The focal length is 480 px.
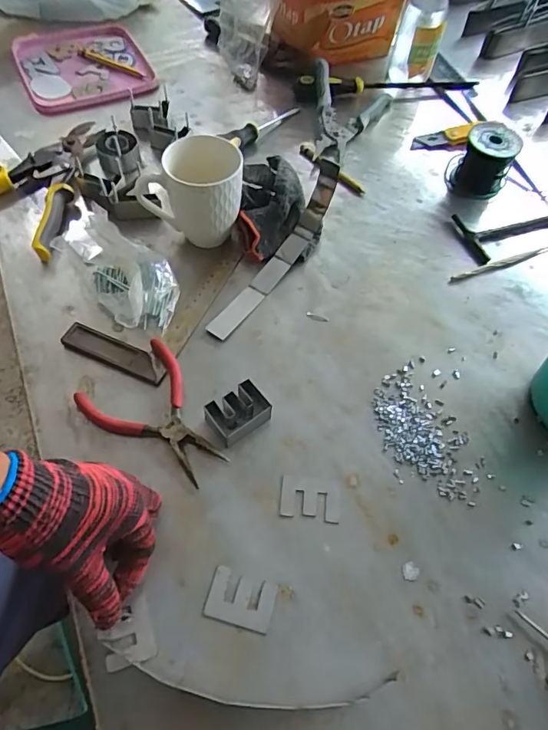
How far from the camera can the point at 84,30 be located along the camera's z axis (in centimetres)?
79.9

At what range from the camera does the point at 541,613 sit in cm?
40.1

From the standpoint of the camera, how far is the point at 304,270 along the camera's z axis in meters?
0.579

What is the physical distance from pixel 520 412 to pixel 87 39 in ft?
2.827

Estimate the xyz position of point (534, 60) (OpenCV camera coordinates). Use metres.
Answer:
(0.446, -0.521, 0.826)

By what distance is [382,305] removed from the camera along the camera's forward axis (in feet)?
1.828

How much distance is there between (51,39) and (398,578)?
0.941 metres

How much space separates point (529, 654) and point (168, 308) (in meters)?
0.457

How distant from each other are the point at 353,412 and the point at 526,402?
0.181 meters

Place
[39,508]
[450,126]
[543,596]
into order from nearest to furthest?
[39,508] < [543,596] < [450,126]

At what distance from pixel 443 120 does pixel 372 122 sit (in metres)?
0.110

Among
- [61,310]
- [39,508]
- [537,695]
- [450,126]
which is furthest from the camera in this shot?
[450,126]

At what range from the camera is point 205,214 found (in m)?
0.524

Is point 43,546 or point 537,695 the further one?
point 537,695

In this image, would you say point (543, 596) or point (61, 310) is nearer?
point (543, 596)

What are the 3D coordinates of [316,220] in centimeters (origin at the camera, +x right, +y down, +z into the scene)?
(5.2, -17.5, 58.4)

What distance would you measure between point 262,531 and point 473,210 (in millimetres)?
505

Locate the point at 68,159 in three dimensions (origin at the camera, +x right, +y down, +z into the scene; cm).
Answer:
(-26.4, -26.4, 62.1)

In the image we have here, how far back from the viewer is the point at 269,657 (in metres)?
0.372

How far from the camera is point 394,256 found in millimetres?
605

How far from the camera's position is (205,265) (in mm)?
580

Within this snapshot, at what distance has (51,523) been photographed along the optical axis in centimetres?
31.2

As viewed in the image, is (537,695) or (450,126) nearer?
(537,695)
